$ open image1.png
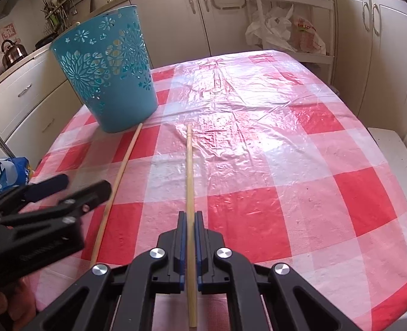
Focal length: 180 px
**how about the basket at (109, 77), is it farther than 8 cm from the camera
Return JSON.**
{"value": true}

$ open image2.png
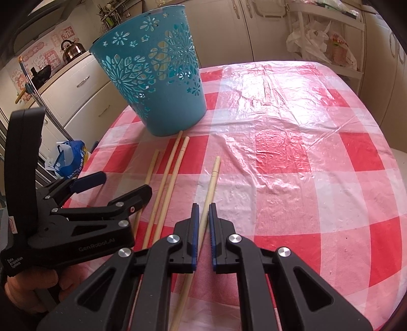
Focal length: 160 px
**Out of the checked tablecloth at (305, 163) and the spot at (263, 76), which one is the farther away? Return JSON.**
{"value": "spot at (263, 76)"}

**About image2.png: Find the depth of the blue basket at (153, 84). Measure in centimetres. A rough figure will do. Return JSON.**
{"value_cm": 14}

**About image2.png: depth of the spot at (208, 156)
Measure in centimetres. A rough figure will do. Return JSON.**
{"value_cm": 17}

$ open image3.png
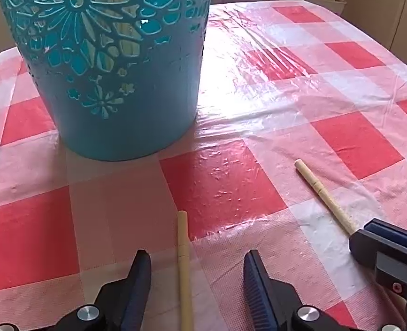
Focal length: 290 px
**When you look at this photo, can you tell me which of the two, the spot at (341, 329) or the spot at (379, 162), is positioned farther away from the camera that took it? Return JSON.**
{"value": "spot at (379, 162)"}

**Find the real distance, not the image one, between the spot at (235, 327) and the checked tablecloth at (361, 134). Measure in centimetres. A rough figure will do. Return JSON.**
{"value_cm": 16}

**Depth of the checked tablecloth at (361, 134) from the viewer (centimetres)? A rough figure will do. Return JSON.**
{"value_cm": 19}

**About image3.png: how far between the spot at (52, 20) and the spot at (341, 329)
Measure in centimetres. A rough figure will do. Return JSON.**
{"value_cm": 15}

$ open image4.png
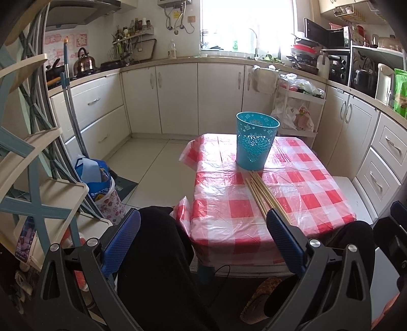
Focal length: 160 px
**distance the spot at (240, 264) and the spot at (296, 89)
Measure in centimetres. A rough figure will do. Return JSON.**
{"value_cm": 106}

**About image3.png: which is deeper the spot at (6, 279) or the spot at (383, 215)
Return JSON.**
{"value": "spot at (383, 215)"}

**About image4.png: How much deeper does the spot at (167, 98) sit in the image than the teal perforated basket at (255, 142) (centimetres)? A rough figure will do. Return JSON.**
{"value_cm": 86}

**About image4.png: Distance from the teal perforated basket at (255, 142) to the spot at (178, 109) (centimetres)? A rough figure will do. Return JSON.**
{"value_cm": 108}

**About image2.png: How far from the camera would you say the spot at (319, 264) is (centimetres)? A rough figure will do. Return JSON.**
{"value_cm": 8}

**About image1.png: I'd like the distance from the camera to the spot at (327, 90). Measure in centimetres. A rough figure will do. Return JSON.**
{"value_cm": 22}

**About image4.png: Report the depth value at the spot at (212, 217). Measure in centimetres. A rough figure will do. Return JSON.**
{"value_cm": 34}

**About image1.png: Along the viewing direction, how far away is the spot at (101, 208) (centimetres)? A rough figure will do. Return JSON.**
{"value_cm": 15}

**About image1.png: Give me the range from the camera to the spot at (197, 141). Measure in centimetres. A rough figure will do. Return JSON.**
{"value_cm": 19}

